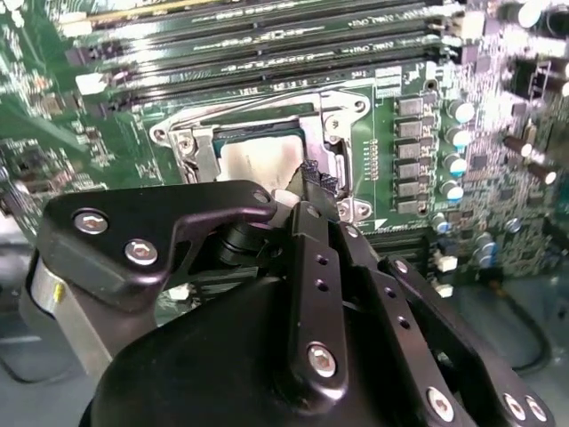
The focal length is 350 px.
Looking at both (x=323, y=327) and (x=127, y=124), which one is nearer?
(x=323, y=327)

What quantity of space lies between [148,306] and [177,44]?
0.115 m

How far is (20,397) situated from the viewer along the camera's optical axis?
197 mm

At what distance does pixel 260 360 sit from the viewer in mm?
66

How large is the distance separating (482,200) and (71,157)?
0.695ft

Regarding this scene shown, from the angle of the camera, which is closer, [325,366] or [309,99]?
[325,366]

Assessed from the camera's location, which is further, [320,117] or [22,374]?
[22,374]

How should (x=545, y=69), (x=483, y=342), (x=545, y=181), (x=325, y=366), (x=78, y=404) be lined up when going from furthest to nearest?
1. (x=78, y=404)
2. (x=545, y=181)
3. (x=545, y=69)
4. (x=483, y=342)
5. (x=325, y=366)

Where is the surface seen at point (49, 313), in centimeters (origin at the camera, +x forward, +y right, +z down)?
(7.5, -5.0, 2.2)

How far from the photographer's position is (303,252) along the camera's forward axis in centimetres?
9.1

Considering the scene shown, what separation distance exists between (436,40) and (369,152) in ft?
0.178

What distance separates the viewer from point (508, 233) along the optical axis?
0.644ft

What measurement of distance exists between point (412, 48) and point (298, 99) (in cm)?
5.2

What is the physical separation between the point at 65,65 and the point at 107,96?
2.8 cm

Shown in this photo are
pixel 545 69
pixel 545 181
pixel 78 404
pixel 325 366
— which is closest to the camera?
pixel 325 366

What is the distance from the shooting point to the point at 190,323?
0.066 meters

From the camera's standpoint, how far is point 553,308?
0.190 meters

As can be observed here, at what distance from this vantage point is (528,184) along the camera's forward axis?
18.0 cm

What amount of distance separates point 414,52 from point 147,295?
0.139 m

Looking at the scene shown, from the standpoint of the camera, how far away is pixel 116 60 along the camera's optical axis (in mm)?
145

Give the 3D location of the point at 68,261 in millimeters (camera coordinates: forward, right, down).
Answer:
(67, -41, 10)

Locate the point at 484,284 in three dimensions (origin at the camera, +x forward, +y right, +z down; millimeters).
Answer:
(215, 124, 44)

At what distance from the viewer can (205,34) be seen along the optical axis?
143mm
